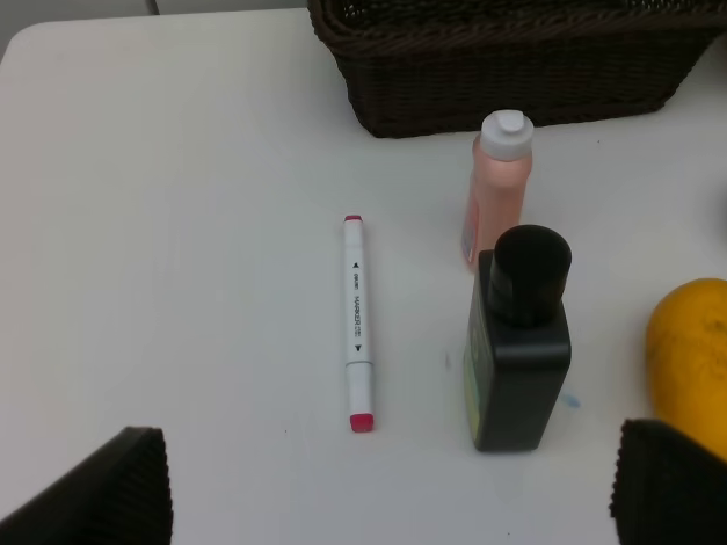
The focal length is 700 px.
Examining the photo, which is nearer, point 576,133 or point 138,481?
point 138,481

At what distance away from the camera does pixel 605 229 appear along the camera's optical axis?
1.556ft

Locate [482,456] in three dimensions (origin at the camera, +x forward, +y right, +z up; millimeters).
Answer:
(378, 64, -99)

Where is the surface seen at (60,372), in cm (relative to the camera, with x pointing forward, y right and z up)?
(41.7, -17.7, -5.9)

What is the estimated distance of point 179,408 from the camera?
40.1cm

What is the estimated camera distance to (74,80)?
0.582 meters

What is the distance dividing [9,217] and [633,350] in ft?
1.374

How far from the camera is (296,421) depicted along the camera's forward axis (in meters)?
0.394

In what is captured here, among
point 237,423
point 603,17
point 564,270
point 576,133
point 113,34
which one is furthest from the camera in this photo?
point 113,34

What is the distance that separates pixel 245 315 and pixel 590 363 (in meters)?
0.210

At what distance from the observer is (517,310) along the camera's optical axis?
293 mm

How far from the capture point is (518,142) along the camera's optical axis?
36.7 cm

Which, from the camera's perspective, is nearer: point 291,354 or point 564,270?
point 564,270

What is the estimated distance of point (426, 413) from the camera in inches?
15.55

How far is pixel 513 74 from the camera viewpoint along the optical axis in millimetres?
481

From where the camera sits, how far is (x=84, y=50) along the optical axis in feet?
1.992

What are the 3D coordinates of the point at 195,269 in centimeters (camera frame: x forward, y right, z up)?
(46.2, -11.0, 0.2)

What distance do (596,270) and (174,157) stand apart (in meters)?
0.311

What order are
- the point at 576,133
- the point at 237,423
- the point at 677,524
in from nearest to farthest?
1. the point at 677,524
2. the point at 237,423
3. the point at 576,133

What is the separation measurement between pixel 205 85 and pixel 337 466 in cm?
34.3

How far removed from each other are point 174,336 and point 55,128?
22.6cm

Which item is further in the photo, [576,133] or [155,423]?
[576,133]

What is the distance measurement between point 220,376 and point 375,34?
0.754 feet
